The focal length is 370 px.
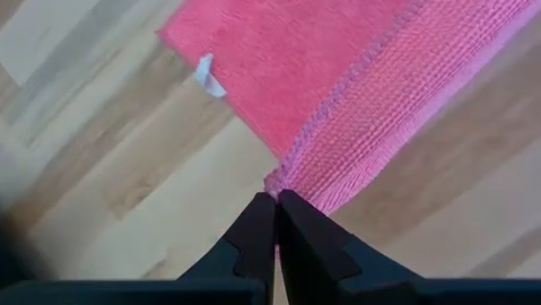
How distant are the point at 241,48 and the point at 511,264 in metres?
0.23

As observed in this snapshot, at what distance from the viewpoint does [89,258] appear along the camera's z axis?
284mm

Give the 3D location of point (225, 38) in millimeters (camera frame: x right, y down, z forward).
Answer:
(-31, -78, 247)

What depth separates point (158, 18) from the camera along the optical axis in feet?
0.82

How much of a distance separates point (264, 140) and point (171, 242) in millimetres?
106

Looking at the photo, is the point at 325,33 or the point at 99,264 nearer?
the point at 325,33

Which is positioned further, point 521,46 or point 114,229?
point 114,229

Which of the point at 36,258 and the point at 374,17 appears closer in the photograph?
the point at 374,17

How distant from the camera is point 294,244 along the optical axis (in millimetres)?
83

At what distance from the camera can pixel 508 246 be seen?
246 mm

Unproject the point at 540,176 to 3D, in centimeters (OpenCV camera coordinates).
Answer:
(16.5, 1.5, 23.8)

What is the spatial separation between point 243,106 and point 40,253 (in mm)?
212

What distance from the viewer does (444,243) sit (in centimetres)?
25.0

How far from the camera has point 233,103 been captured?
0.829ft

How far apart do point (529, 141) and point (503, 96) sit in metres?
0.03

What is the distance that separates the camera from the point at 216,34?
247 millimetres

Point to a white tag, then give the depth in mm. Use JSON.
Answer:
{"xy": [206, 75], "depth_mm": 252}

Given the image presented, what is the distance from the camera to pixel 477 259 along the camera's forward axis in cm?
25.0
